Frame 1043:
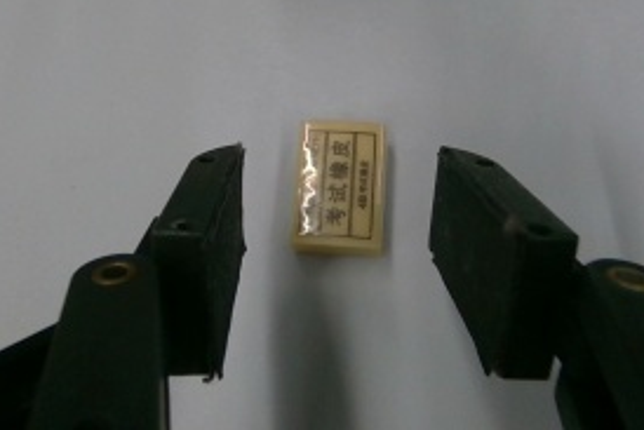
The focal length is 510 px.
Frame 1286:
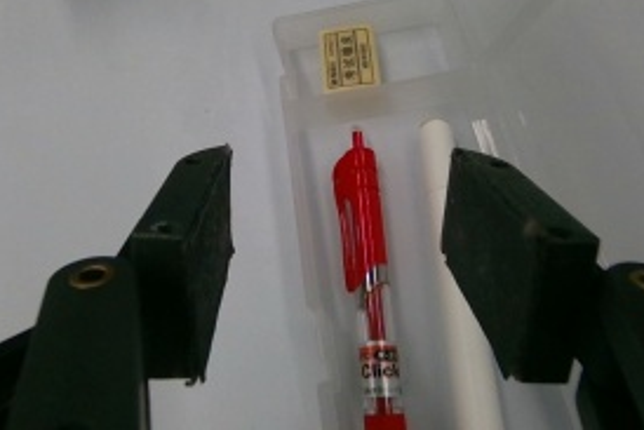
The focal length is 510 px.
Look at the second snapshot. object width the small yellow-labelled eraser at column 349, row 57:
2.1 centimetres
